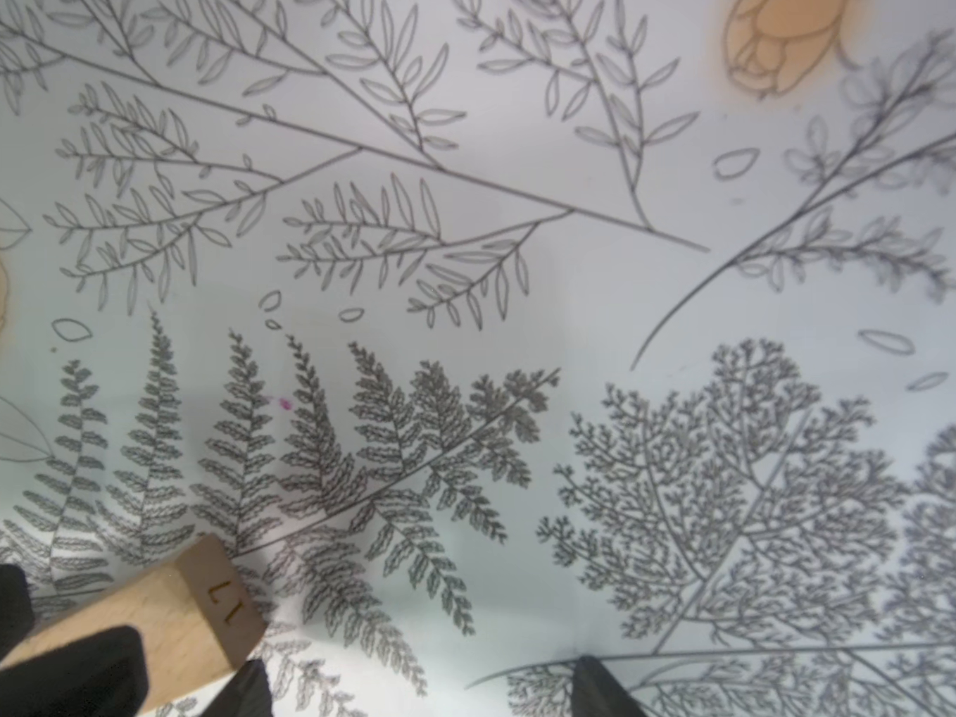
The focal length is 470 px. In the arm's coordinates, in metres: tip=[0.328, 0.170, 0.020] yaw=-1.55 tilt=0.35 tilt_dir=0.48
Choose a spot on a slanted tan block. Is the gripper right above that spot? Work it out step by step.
Slanted tan block: at (189, 608)
Spot straight below the gripper: (424, 651)
Offset right in the picture ≈ -0.045 m
Offset up in the picture ≈ 0.013 m
Picture right, in the arm's axes = (cos(yaw), sin(yaw)) = (cos(-1.55), sin(-1.55)) = (0.021, -1.000)
Picture up, in the arm's axes = (-sin(yaw), cos(yaw)) = (1.000, 0.021)
Move = offset right × picture right + offset up × picture up = -0.045 × (0.021, -1.000) + 0.013 × (1.000, 0.021) = (0.012, 0.045) m
New position = tip + move = (0.328, 0.170) + (0.012, 0.045) = (0.340, 0.215) m
Length of the move = √(0.012² + 0.045²) = 0.047 m
Lined up (within 0.02 m)? 0.047 ≥ 0.02, so no
